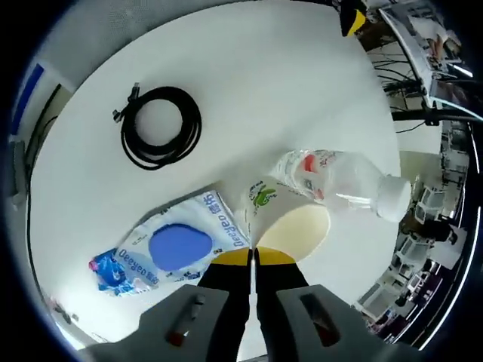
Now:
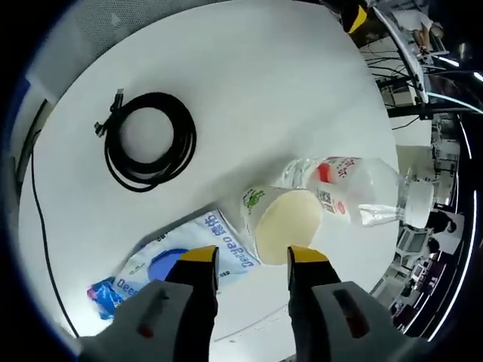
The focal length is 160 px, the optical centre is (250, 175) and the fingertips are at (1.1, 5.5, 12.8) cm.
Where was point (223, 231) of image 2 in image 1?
[218, 209]
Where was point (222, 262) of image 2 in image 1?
[216, 240]
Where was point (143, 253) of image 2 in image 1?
[146, 225]
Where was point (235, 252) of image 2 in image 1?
[228, 230]
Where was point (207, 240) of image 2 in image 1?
[205, 217]
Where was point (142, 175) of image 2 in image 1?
[153, 156]
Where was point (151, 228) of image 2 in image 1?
[156, 202]
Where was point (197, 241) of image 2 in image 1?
[196, 218]
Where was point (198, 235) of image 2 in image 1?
[198, 212]
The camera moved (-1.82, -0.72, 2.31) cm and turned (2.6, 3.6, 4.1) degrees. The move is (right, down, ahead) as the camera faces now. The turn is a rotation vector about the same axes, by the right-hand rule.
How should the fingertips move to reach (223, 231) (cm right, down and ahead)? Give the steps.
In image 1: (218, 209)
Lens distortion: too large to triangulate
Depth ≈ 17.5 cm
Right of the camera ≈ -3.1 cm
Down from the camera ≈ 6.4 cm
Offset = (right, down, depth) − fingertips = (-3.1, 6.4, 17.5) − (1.1, 5.5, 12.8) = (-4.2, 0.9, 4.7) cm
Between the fingers? no
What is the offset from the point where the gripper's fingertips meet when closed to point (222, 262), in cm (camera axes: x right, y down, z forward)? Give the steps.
In image 1: (216, 240)
Lens distortion: too large to triangulate
Depth ≈ 18.5 cm
Right of the camera ≈ -3.7 cm
Down from the camera ≈ 11.5 cm
Offset = (right, down, depth) − fingertips = (-3.7, 11.5, 18.5) − (1.1, 5.5, 12.8) = (-4.8, 6.0, 5.7) cm
Between the fingers? no
